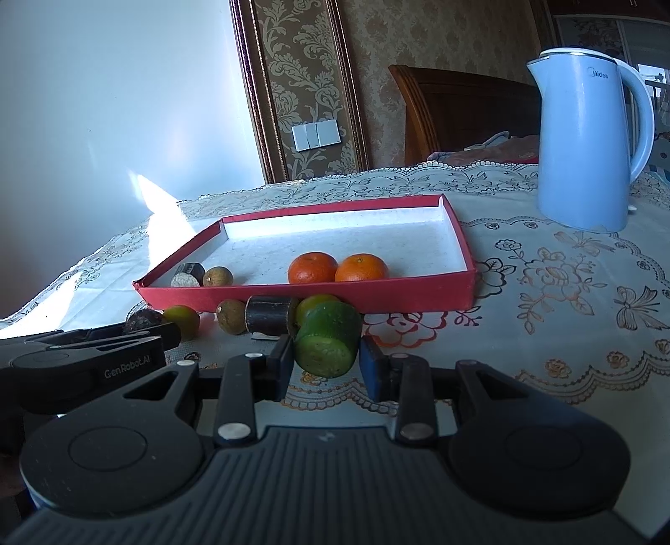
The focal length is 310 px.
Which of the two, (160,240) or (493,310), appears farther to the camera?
(160,240)

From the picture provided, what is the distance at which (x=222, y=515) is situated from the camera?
0.034m

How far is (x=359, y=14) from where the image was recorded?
0.960 m

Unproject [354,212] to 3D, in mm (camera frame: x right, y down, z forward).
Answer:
(36, -66, 388)

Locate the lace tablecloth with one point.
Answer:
[565, 294]

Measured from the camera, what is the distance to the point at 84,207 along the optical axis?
76.9cm

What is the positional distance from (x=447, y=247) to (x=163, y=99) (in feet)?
3.099

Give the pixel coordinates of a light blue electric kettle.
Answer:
[586,138]

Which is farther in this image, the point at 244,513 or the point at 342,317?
the point at 342,317

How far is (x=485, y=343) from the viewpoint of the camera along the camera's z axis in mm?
180

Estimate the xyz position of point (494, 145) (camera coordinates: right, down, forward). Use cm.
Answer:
(76.7, -54.1, 118.9)

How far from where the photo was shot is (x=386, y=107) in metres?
1.158

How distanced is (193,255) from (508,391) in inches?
15.01

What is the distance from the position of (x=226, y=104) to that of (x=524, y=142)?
4.528 feet

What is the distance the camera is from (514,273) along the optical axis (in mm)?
238

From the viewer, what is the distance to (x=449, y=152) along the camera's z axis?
1196 mm

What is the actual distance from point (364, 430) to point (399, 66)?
1.388 metres

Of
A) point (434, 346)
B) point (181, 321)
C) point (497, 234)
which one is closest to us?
point (434, 346)

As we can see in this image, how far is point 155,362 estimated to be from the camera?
0.144 m
